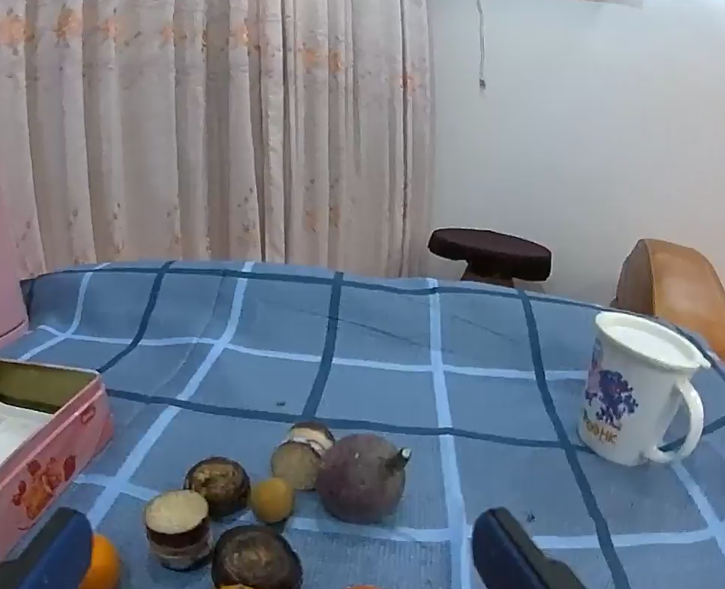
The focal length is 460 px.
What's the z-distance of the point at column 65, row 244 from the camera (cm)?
roughly 104.4cm
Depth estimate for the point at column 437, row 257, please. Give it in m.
roughly 2.732m
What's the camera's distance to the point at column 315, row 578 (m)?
roughly 0.194m
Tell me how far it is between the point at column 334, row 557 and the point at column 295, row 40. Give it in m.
roughly 1.803m
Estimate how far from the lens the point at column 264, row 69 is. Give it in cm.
roughly 149.2cm
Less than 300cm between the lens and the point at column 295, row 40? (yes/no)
yes
